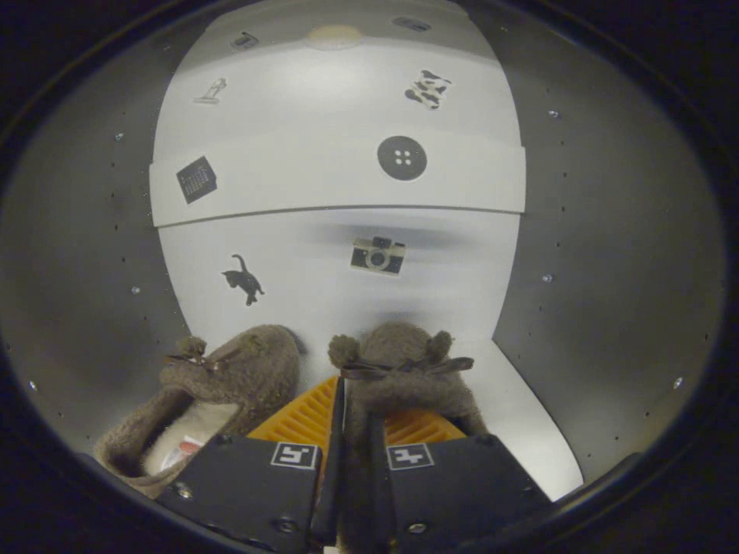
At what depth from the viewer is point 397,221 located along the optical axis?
0.185 metres

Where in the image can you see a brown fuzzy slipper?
[406,362]

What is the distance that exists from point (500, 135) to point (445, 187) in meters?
0.085

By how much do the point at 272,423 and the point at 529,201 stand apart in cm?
26.0

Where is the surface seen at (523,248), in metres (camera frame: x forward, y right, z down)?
(0.195, 0.143, -0.030)

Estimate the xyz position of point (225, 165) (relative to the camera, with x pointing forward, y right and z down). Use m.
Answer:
(0.152, -0.113, -0.103)

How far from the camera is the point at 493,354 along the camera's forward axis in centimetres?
21.7

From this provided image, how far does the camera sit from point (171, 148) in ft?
0.440

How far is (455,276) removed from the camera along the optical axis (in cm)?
20.9

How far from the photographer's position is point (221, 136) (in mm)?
140

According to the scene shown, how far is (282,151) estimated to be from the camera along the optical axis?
0.505 ft

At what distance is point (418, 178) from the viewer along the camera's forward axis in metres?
0.172

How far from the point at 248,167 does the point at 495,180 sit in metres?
0.200

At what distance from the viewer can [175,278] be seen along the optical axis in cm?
18.8

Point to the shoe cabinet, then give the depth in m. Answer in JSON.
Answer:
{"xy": [332, 292], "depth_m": 0.206}

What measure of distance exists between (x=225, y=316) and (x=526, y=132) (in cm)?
34.7

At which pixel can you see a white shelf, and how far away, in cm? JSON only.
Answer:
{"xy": [336, 185], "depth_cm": 17.0}

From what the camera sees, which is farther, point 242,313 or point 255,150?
point 242,313

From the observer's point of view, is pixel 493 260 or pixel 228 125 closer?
pixel 228 125
